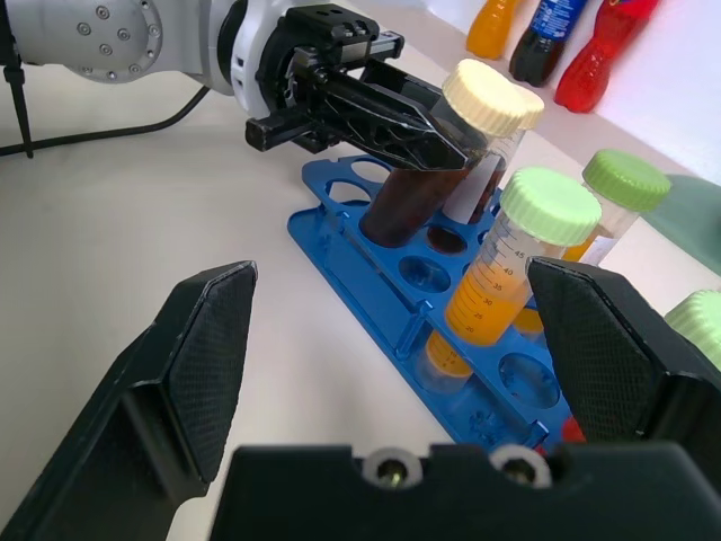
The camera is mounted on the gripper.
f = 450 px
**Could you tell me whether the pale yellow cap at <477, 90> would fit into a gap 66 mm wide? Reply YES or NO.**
YES

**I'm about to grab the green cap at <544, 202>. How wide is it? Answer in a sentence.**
That'd be about 31 mm.

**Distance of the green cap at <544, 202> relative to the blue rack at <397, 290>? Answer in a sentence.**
They're about 87 mm apart.

